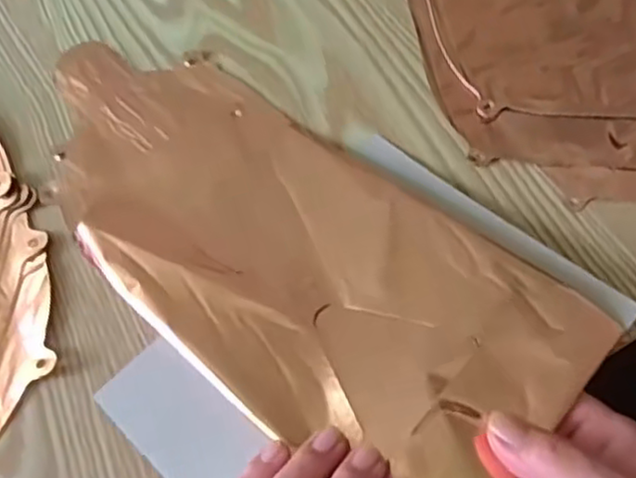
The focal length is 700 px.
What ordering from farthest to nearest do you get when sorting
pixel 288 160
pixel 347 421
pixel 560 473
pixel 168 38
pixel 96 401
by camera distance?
1. pixel 168 38
2. pixel 288 160
3. pixel 96 401
4. pixel 347 421
5. pixel 560 473

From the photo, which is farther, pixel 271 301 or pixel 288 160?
pixel 288 160

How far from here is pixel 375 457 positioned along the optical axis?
0.918 feet

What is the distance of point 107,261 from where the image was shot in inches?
13.58

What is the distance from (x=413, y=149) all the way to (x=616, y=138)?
0.112 meters

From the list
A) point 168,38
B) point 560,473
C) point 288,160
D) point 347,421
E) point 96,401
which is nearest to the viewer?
point 560,473

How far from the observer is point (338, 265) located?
0.335 m

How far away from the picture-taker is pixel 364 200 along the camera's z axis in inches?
13.79

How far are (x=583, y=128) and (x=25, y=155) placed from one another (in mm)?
303

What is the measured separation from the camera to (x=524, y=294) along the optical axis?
1.012ft

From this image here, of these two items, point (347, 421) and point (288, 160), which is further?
point (288, 160)

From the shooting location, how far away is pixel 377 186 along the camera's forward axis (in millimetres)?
354

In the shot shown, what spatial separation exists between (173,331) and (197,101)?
137mm

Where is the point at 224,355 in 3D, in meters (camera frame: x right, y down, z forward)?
(-0.041, 0.052, 0.318)

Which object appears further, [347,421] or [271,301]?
[271,301]

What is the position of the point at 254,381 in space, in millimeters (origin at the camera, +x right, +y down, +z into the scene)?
(-27, 62, 311)

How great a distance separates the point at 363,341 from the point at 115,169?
0.544ft

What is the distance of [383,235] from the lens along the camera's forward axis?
338mm

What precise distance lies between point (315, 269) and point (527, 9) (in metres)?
0.214

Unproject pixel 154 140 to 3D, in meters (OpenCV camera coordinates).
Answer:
(-0.089, -0.054, 0.386)

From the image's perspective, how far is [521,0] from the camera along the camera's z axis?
0.414 metres

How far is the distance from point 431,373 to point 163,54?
0.786ft

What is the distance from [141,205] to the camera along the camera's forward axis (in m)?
0.363
